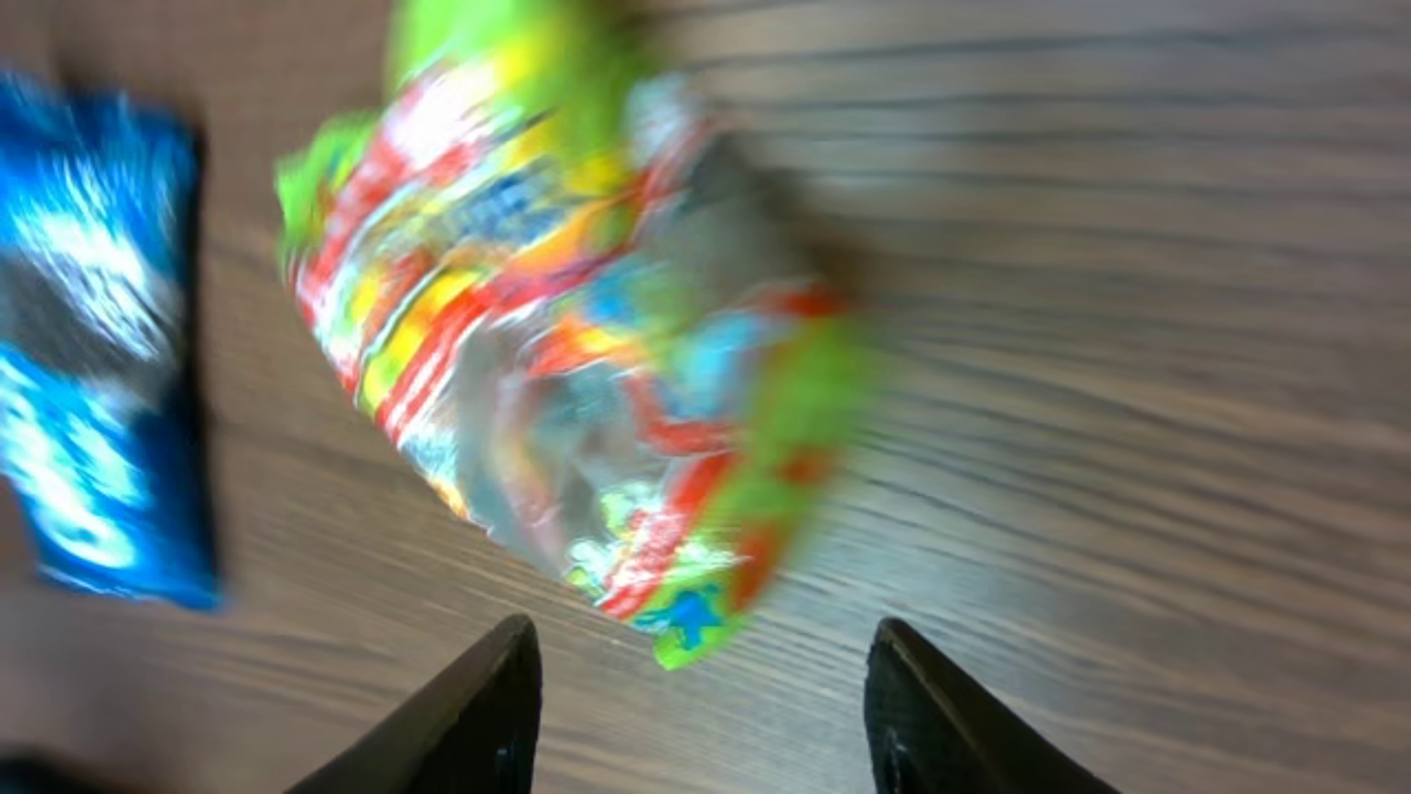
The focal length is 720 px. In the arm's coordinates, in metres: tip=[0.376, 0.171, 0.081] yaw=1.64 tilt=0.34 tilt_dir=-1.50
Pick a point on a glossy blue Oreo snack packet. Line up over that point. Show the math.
Glossy blue Oreo snack packet: at (100, 451)
Where the gripper would land: (804, 437)
Gap right in the image ≈ -0.221 m
Gap up in the image ≈ -0.040 m
Image right, in the arm's axes = (cos(yaw), sin(yaw)) = (cos(1.64), sin(1.64)) = (-0.069, 0.998)
Image up, in the arm's axes = (-sin(yaw), cos(yaw)) = (-0.998, -0.069)
Move = gap right × image right + gap up × image up = -0.221 × (-0.069, 0.998) + (-0.040) × (-0.998, -0.069) = (0.055, -0.218) m
New position = tip + move = (0.376, 0.171) + (0.055, -0.218) = (0.431, -0.047) m
Distance to move = √(0.055² + (-0.218)²) = 0.225 m
Lined up already (within 0.02 m)? 0.225 ≥ 0.02, so no
